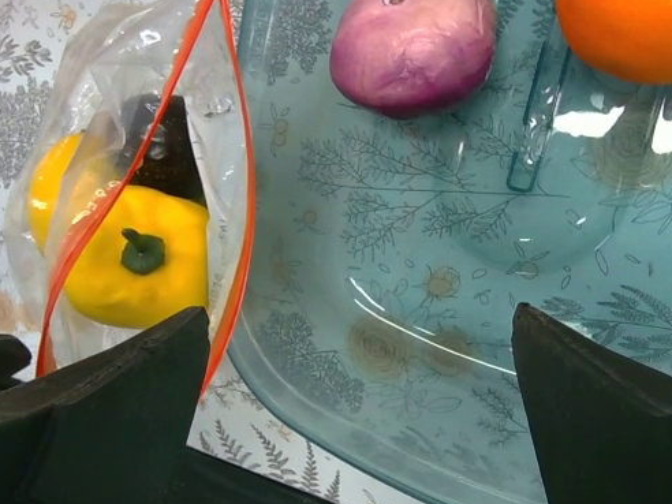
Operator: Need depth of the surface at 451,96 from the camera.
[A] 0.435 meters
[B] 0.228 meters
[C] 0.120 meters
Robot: B
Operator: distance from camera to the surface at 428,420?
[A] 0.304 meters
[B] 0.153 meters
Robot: A
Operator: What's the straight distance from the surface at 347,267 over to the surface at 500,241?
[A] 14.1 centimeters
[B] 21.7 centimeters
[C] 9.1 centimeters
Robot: C
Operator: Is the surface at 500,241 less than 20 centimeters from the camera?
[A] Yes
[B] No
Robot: B
